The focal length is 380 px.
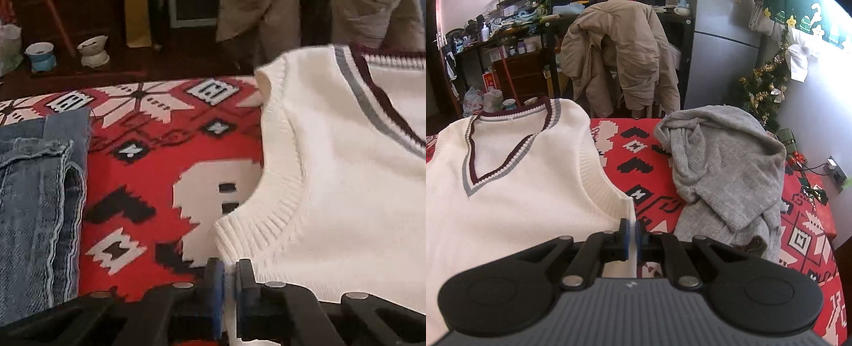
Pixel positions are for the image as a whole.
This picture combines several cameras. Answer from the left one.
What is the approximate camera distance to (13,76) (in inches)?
57.96

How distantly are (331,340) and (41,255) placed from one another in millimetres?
145

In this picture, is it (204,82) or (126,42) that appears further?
(126,42)

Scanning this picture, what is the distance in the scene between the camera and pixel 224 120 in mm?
294

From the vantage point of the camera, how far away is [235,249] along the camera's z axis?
0.189m

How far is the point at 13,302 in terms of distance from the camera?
0.148 meters

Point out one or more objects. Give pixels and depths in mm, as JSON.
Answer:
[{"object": "cream sleeveless V-neck vest", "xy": [408, 233], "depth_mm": 200}, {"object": "red patterned cover", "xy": [140, 192], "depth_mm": 239}]

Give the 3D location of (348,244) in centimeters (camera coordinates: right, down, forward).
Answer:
(7.5, 3.9, 19.5)

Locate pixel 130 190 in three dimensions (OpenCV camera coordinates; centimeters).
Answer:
(-5.4, 1.1, 24.0)

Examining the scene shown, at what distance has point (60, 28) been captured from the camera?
1.377m

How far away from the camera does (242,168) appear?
0.255m

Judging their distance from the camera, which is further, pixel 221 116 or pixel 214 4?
pixel 214 4

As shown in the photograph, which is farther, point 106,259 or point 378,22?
point 378,22

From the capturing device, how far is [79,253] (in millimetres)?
204

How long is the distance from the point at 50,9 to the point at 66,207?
144.6 cm

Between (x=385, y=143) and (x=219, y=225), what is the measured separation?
14.8cm

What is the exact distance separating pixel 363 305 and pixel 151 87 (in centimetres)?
28.5

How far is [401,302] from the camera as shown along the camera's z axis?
168mm
